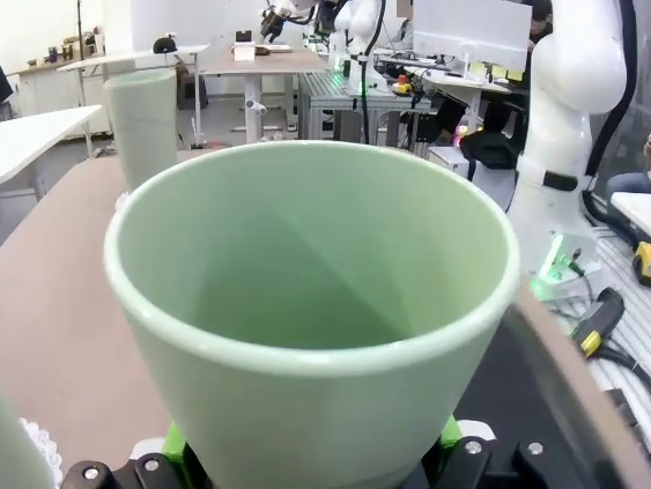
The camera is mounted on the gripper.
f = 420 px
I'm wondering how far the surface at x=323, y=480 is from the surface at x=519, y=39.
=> About 218.1 centimetres
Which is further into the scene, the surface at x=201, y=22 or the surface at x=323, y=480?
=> The surface at x=201, y=22
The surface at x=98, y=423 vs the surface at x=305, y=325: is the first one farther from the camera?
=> Yes
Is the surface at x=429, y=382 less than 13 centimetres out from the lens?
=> Yes
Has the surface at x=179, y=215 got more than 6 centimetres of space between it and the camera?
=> Yes
